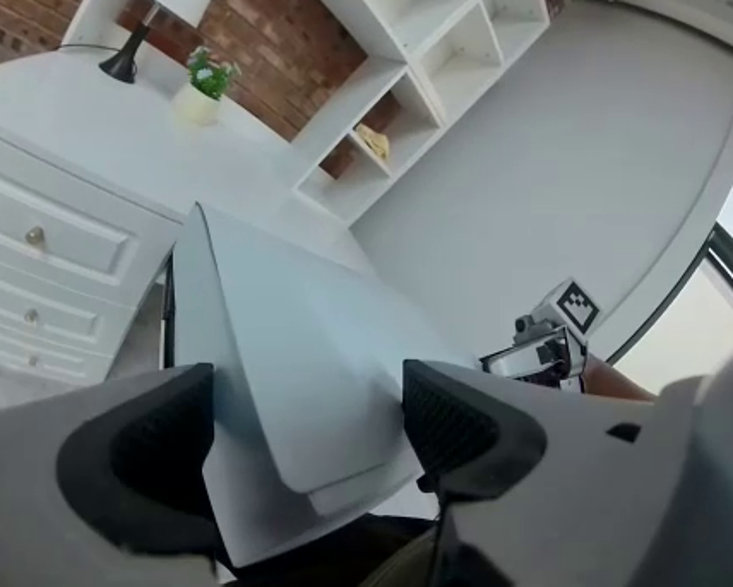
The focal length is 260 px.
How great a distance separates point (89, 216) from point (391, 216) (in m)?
1.21

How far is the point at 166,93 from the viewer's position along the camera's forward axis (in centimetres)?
42.9

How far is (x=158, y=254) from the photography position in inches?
11.99

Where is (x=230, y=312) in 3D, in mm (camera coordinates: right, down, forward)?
(-45, 8, 79)

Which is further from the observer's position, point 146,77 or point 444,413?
point 146,77

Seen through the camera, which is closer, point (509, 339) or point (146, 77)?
point (146, 77)

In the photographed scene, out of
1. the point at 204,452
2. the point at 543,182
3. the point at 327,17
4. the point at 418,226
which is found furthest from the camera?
the point at 418,226

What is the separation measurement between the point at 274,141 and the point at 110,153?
65.9 cm

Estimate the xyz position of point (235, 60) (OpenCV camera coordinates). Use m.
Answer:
(-0.393, -0.738, 0.540)

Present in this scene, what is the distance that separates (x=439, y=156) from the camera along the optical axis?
3.867 ft

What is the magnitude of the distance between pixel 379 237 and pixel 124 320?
111.9cm

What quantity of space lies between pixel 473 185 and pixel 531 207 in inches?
10.62

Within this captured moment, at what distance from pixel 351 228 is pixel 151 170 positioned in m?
1.17

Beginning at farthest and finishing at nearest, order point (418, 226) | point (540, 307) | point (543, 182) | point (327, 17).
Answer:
point (418, 226)
point (543, 182)
point (327, 17)
point (540, 307)

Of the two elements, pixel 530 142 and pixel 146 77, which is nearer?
pixel 146 77

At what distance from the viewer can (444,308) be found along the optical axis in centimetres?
105.9

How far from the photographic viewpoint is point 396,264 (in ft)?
3.97

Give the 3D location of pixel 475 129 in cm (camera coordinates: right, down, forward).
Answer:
(56.6, -76.8, 108.8)

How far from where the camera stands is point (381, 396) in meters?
0.10

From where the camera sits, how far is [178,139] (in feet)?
1.22

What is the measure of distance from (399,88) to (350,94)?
19.0cm

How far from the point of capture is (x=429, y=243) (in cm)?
114.1

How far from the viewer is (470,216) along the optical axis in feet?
3.46
